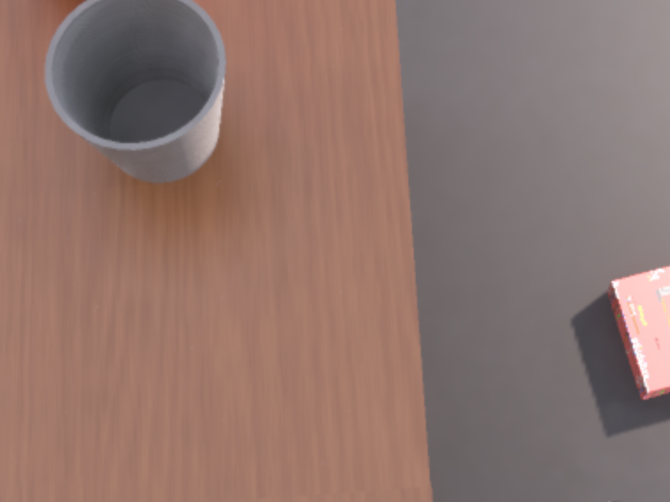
The box at (669, 329) and the cup at (140, 80): which one is nearer to the camera? the cup
Between the spot at (16, 384) and the spot at (646, 280), which is nearer the lens? the spot at (16, 384)
What's the camera depth reading for the spot at (432, 285)? Don't use digits. one hundred twenty-one centimetres
distance from camera to the spot at (552, 299)? Don't use digits. one hundred twenty centimetres
is the spot at (628, 289) closer than 250 centimetres to the camera yes
distance from the box at (669, 329) to the cup at (140, 80)? Don't use digits. fifty-eight centimetres
What distance separates the spot at (308, 75) from the camera? Don't use digits. seventy-three centimetres
Depth estimate for the spot at (338, 264), please. Don't use digits. seventy centimetres
